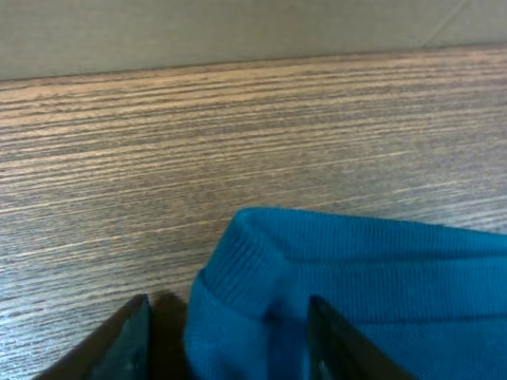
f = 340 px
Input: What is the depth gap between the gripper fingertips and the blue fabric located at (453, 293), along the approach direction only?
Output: approx. 1.0 cm
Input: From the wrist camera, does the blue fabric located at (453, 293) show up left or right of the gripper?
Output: right
